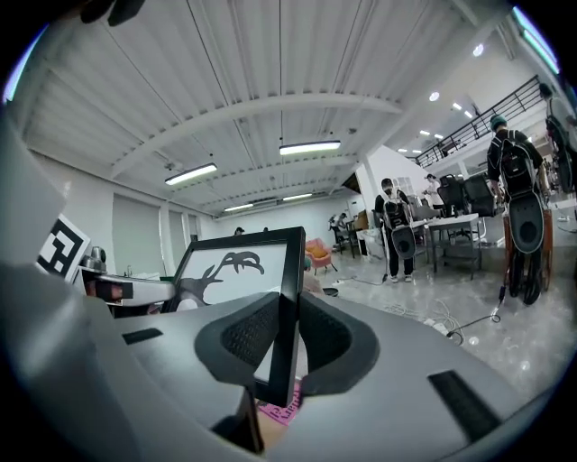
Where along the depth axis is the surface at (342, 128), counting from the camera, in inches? about 79.7 in
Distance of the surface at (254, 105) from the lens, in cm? about 122.4 cm
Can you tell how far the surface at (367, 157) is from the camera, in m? about 2.648 m
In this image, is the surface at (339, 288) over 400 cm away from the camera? no
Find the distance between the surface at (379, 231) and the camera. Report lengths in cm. about 277.5 cm
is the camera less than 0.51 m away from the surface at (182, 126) no
